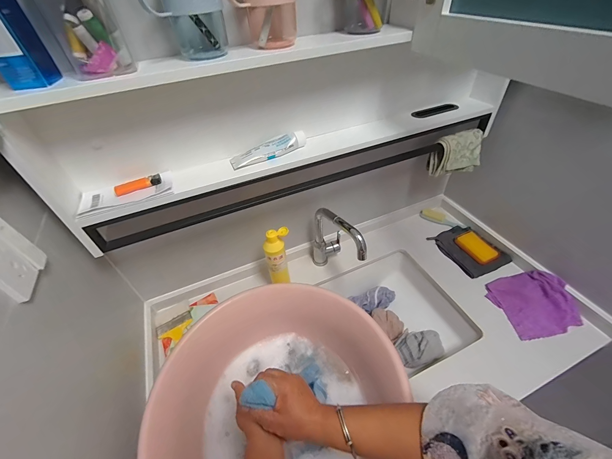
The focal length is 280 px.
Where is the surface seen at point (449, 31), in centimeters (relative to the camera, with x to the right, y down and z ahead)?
(23.1, -31.9, 44.7)

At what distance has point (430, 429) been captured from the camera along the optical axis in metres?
0.34

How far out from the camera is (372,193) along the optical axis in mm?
1021

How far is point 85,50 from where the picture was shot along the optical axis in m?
0.38

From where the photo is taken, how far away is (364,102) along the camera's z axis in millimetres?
669

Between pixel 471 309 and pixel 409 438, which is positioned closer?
pixel 409 438

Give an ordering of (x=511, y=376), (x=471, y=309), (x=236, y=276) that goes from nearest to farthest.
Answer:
(x=511, y=376) → (x=471, y=309) → (x=236, y=276)

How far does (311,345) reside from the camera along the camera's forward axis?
656 mm

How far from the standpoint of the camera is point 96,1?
34.9 centimetres

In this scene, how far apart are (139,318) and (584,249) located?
3.507ft

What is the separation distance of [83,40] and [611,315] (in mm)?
1150

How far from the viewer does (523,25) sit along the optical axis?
0.36m

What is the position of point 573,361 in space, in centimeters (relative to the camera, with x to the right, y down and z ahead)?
(61.7, 30.3, 63.8)

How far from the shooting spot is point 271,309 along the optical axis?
625mm

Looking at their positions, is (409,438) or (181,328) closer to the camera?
(409,438)

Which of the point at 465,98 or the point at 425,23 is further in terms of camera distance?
the point at 465,98

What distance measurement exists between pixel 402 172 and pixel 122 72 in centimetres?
83.0

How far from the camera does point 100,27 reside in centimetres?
36.4

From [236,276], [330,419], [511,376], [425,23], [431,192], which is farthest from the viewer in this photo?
[431,192]

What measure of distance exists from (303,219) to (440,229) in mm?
487

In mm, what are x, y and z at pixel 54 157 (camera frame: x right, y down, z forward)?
(-423, -122, 467)

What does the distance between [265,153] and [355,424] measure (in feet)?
1.62

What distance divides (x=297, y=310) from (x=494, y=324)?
19.65 inches
